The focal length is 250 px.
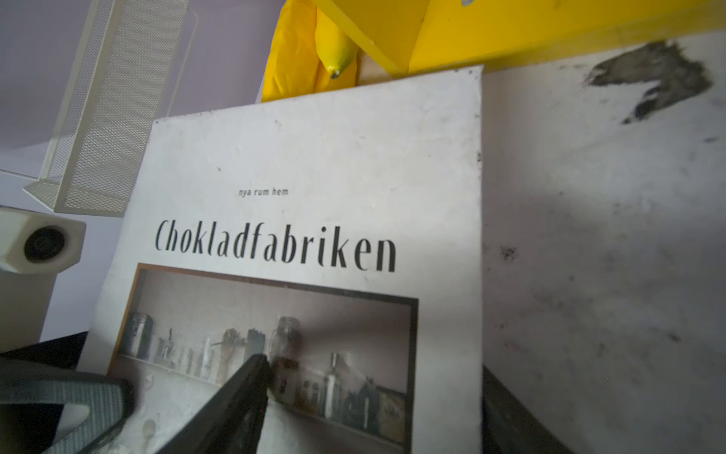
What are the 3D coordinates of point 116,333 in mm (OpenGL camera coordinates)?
(-122, -52, -128)

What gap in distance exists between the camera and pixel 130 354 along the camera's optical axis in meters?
0.122

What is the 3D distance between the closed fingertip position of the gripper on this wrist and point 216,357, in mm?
60

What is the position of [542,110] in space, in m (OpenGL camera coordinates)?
(0.081, 0.046, -0.111)

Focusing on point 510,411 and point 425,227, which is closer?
point 510,411

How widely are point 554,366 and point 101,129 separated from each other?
17.83 inches

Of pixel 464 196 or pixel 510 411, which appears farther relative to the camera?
pixel 464 196

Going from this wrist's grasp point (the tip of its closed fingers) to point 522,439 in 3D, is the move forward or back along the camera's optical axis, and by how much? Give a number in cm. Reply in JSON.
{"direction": "back", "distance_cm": 3.7}

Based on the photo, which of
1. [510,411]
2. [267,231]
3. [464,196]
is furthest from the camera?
[267,231]

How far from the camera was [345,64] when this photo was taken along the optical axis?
0.554 feet

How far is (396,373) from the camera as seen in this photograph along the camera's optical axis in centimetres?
8.0

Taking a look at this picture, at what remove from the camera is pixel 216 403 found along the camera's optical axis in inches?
2.77

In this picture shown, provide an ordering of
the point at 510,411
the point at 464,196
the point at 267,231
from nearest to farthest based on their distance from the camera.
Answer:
the point at 510,411 < the point at 464,196 < the point at 267,231

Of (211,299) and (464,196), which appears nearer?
(464,196)

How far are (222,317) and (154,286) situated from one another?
0.046 m

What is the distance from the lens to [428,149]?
0.093 meters

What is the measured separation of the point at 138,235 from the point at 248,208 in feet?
0.242

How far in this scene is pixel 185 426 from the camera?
63mm

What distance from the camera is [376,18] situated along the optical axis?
0.142 m

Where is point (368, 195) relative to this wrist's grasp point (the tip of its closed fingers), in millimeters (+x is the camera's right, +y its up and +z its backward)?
(3, 60, -1)

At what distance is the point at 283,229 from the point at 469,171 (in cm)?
7.4

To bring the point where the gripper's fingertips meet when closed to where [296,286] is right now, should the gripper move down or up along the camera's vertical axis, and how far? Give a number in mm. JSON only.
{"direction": "up", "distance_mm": 28}

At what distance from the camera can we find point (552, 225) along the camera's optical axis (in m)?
0.100

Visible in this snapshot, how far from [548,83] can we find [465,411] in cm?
12.6

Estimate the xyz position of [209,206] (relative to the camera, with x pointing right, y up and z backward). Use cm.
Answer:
(-7.2, 0.7, -12.2)

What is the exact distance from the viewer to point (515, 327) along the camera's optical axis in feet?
0.331

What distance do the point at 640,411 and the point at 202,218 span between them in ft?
0.568
